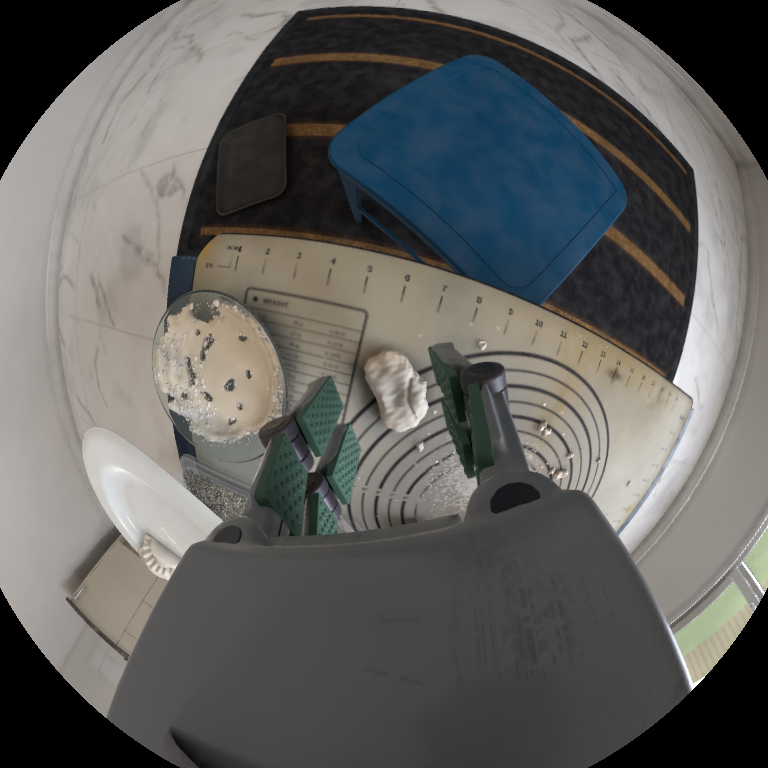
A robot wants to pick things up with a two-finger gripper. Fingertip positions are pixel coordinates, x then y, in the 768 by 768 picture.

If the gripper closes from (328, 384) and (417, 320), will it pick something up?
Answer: No

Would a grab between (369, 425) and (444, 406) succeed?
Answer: Yes

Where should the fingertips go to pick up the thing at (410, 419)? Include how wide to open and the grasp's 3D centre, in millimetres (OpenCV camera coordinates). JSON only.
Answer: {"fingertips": [[361, 399], [439, 374]], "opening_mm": 58, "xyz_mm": [11, 2, 182]}

